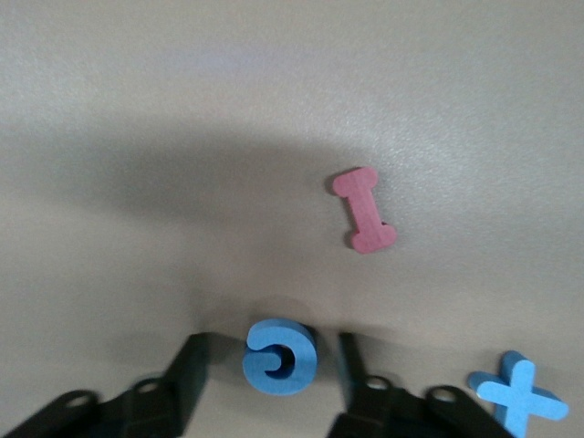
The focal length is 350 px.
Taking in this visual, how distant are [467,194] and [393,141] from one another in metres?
0.04

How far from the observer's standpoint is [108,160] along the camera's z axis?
14.0 cm

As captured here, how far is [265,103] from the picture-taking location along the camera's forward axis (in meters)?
0.13

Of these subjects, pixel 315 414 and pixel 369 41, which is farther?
pixel 315 414

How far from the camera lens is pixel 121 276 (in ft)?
0.48

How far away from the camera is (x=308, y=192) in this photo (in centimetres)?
13.9

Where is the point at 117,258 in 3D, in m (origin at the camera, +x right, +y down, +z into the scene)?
(-0.073, 0.016, 0.146)

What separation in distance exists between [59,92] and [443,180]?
0.502 feet

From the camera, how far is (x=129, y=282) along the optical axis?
0.482ft

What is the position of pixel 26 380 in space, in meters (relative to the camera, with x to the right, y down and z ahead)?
(-0.119, 0.071, 0.155)

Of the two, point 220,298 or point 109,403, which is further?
point 220,298

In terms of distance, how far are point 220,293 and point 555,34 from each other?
0.16 m

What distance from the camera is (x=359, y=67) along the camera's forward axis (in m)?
0.13

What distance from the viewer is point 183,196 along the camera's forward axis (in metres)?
0.14

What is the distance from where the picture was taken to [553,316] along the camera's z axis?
143mm

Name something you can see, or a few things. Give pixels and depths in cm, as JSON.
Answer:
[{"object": "blue plus", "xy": [518, 394], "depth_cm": 14.0}, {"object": "blue curled letter", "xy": [280, 356], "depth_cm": 14.6}]
